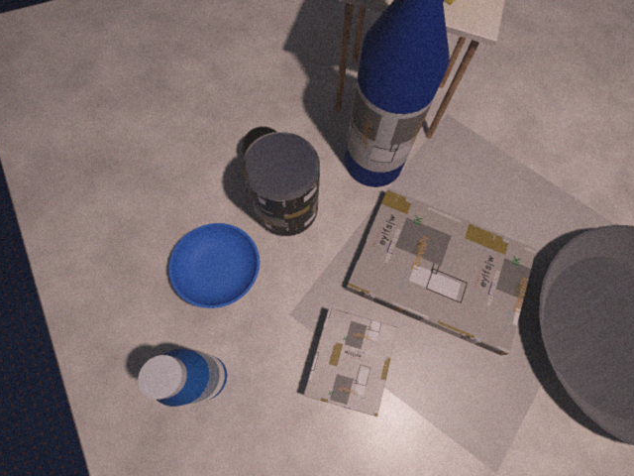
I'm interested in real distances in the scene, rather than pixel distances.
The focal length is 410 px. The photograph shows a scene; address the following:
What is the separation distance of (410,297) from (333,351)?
0.338ft

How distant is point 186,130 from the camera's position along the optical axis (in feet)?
1.734

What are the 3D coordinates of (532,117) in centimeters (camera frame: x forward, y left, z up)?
(54.9, -30.2, 16.9)

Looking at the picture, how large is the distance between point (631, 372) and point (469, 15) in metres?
0.424

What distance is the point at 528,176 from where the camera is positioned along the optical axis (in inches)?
20.42

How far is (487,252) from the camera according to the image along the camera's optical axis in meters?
0.460

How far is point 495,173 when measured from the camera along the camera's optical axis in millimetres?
519

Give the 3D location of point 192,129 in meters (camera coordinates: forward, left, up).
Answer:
(0.529, 0.155, 0.136)

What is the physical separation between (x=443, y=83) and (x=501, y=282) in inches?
11.22

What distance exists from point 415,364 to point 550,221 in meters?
0.254

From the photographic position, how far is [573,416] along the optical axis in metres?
0.424

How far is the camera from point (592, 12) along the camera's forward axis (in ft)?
2.026

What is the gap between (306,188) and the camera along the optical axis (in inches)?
15.24

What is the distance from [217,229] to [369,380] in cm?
23.2

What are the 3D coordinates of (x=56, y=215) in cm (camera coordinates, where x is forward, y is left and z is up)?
(48.8, 29.2, 2.5)

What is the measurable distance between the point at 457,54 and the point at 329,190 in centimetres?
23.6

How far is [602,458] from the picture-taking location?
411 millimetres

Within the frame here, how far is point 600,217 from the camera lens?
50.1 centimetres
